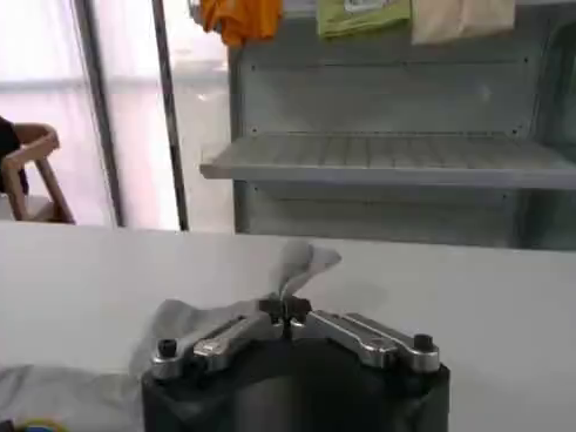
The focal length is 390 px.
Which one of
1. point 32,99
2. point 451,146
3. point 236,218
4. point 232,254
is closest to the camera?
point 232,254

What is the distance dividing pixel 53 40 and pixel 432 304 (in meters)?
1.899

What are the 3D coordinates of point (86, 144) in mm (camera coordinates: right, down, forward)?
(-931, -327, 1754)

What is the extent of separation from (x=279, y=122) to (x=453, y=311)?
107.5 cm

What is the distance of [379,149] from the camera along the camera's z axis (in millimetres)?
1060

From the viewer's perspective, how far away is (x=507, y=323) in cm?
28.4

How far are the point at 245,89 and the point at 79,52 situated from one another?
861 mm

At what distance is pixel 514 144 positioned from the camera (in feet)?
3.526

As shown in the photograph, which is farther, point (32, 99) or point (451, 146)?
point (32, 99)

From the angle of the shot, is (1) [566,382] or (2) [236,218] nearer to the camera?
(1) [566,382]

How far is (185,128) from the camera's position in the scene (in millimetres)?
1595

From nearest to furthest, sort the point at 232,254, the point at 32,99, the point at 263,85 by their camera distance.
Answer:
the point at 232,254 → the point at 263,85 → the point at 32,99

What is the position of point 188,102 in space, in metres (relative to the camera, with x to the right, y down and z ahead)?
(-0.402, -0.453, 1.550)

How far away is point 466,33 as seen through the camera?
78.9 centimetres

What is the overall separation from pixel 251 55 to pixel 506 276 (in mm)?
1091

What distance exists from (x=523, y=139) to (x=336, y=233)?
2.052 feet

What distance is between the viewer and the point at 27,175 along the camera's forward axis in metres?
1.783

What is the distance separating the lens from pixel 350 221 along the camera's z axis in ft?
4.395

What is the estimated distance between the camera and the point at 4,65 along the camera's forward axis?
1.697 meters

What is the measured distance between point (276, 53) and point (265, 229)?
0.589m

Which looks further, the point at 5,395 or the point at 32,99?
the point at 32,99

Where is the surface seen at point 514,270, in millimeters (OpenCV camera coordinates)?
(204, 49, 355)

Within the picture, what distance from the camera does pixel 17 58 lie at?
167.4cm
